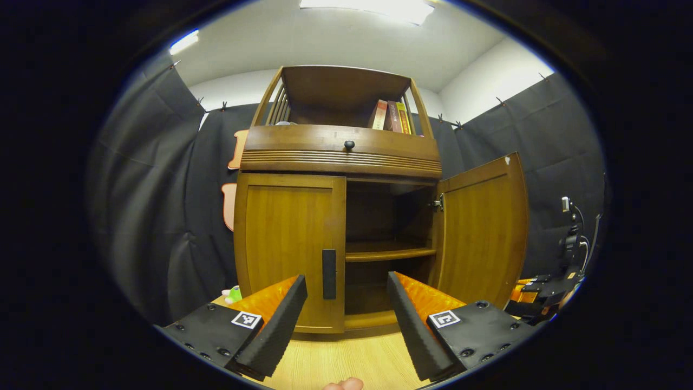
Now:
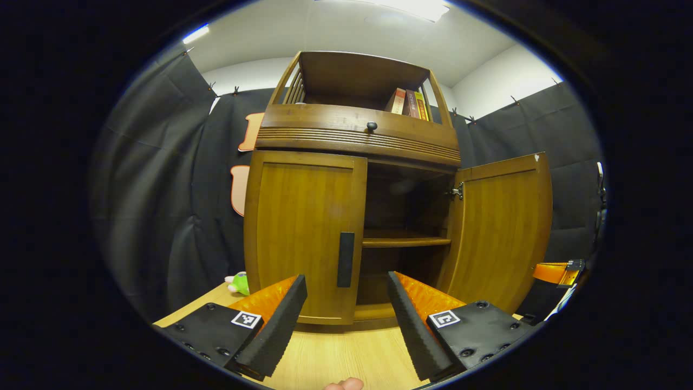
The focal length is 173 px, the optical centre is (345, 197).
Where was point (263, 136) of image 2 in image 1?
[246, 159]
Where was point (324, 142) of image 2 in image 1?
[304, 163]
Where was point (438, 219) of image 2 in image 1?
[424, 230]
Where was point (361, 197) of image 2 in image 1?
[341, 215]
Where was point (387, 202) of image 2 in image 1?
[374, 215]
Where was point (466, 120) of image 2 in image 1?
[453, 126]
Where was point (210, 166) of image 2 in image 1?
[201, 184]
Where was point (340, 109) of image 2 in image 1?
[319, 129]
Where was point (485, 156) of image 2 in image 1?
[472, 162]
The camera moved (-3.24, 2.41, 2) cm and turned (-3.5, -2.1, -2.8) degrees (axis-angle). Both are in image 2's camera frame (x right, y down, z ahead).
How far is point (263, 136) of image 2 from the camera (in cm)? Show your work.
In image 1: (246, 159)
Lens distortion: too large to triangulate
Depth ≈ 37.4 cm
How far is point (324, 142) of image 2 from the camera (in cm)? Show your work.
In image 1: (304, 163)
Lens distortion: too large to triangulate
Depth ≈ 38.8 cm
